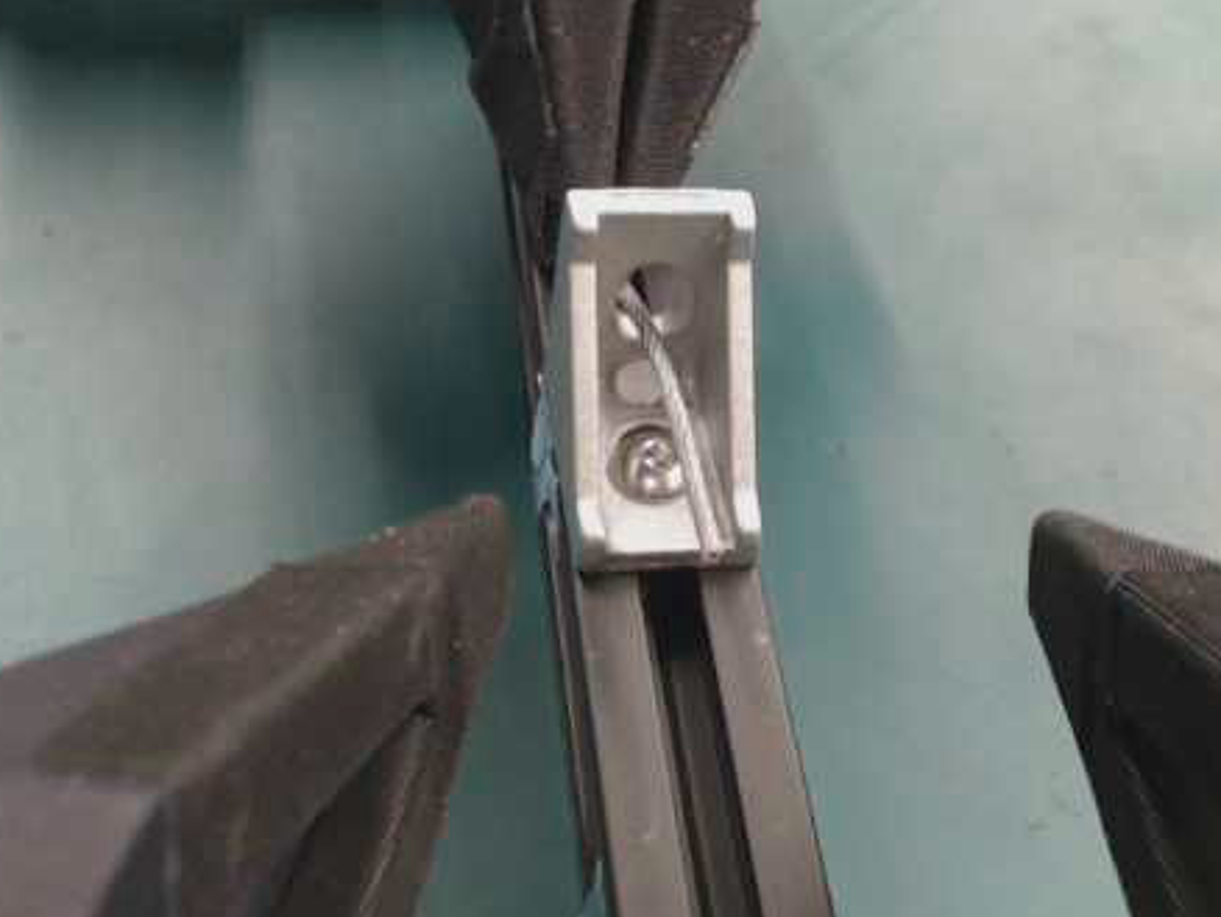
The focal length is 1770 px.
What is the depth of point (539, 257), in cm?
20.7
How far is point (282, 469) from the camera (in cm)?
23.0
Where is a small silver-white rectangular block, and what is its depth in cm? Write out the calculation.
Pixel: (678, 243)
Endpoints: (648, 189), (655, 568)
Apparent size = √((655 - 648)² + (568 - 189)²) = 379 px
Actual size ≈ 3.8 cm
Depth = focal length · actual size / apparent size = 1770 · 3.8 / 379 = 17.7 cm
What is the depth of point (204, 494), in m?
0.226
